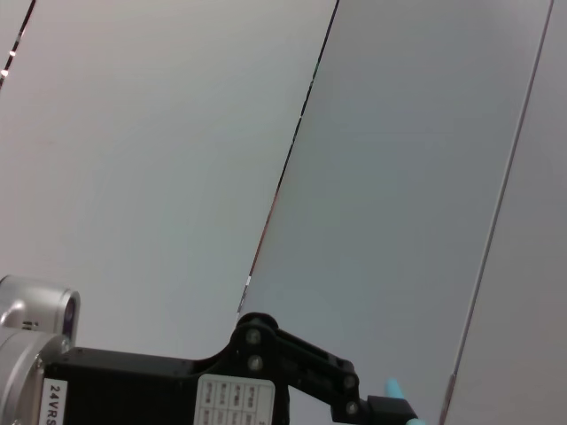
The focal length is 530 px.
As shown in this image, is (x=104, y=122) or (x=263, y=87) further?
(x=263, y=87)

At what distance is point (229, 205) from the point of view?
2.634 ft

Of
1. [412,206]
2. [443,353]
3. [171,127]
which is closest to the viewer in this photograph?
[443,353]

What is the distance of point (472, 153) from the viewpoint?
57.1 centimetres

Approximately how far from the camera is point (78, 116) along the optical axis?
680 millimetres

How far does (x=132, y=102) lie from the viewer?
28.13 inches

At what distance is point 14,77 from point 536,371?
2.076 feet

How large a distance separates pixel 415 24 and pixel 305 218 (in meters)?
0.301

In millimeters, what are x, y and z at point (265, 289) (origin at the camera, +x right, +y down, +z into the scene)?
(-35, 113, 793)

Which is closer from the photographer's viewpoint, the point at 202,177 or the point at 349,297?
the point at 349,297

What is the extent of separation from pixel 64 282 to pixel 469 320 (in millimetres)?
489

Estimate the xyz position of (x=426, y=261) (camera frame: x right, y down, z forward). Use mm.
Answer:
(146, 51, 570)

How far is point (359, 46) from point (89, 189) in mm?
437

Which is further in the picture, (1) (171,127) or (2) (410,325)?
(1) (171,127)

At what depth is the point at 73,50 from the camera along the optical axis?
672mm

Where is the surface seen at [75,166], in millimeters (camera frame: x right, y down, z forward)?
(-269, -59, 683)

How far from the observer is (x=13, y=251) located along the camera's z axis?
2.143 ft

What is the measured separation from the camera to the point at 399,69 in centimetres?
71.6

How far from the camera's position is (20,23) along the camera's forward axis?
2.104 ft

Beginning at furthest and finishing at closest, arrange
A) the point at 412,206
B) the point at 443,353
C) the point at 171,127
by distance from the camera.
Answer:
1. the point at 171,127
2. the point at 412,206
3. the point at 443,353

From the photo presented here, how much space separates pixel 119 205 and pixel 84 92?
0.150 m

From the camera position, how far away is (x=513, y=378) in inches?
17.97

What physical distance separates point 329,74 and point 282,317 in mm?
385
